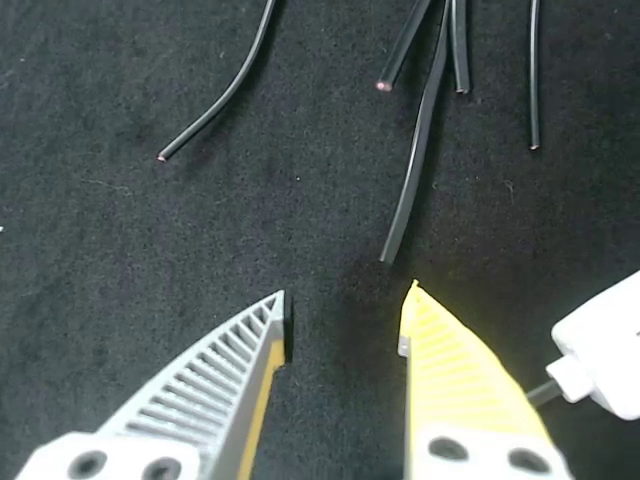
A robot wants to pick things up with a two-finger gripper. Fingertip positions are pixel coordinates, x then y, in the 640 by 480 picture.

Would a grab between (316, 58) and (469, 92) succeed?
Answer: Yes

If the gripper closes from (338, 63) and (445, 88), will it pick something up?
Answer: Yes

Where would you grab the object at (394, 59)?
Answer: [[359, 63], [425, 80]]

